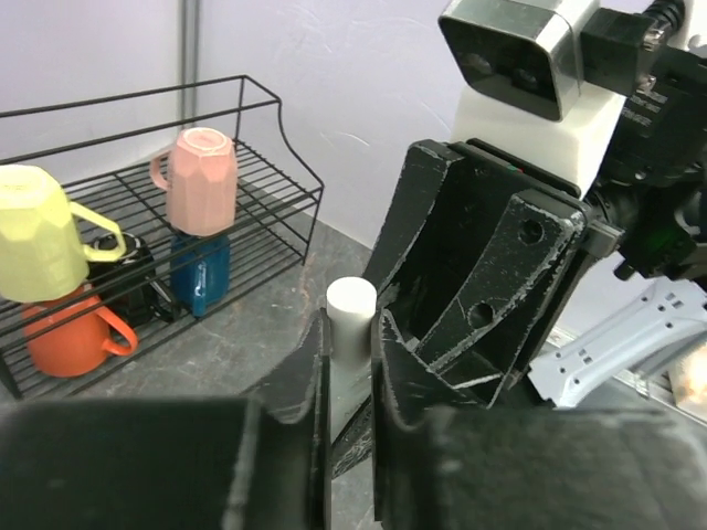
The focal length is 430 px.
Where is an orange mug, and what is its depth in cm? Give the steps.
Pixel: (77, 347)
Edge pixels: (32, 358), (122, 320)
Apparent size = √((122 − 32)² + (358 − 320)²) = 98 px
True size ≈ 10.2 cm
Depth = focal length × true size / apparent size = 430 × 10.2 / 98 = 44.8 cm
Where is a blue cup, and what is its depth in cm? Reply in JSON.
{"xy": [197, 282], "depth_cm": 56.2}
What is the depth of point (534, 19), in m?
0.117
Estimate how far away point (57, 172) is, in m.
0.702
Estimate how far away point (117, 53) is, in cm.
68.5
